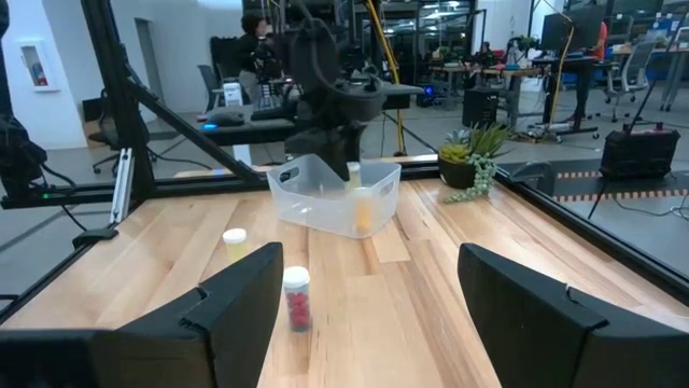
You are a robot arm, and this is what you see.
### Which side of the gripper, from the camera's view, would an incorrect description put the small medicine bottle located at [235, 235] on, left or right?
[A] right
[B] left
A

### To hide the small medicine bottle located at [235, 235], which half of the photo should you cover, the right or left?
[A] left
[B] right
A

